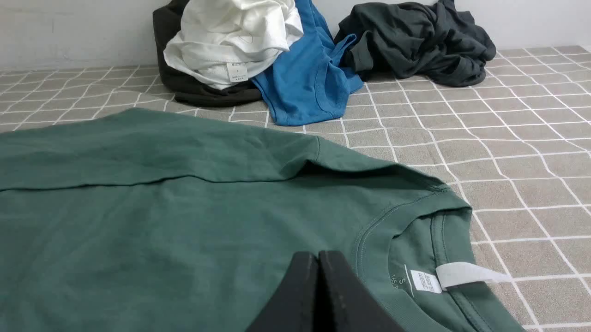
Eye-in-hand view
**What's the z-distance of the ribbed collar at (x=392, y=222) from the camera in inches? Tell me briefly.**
The depth is 14 inches.

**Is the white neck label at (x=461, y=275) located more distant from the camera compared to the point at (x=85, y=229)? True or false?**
false

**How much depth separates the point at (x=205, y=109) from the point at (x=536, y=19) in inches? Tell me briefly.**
Around 4 inches deeper.

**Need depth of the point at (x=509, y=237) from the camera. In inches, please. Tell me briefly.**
I'd estimate 13 inches.

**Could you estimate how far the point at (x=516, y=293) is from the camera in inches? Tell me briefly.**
That's 12 inches.

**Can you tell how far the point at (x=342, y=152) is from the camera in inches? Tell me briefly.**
The point at (x=342, y=152) sits about 17 inches away.

